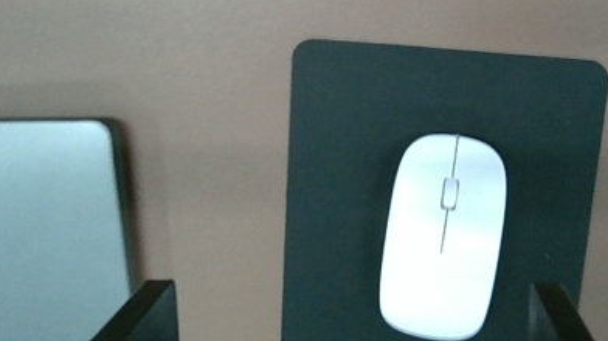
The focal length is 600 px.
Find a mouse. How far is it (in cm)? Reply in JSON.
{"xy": [450, 185], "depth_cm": 29.9}
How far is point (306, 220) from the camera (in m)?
0.332
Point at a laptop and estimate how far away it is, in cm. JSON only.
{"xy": [11, 270], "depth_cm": 34.2}
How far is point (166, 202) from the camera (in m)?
0.337
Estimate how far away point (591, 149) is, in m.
0.313
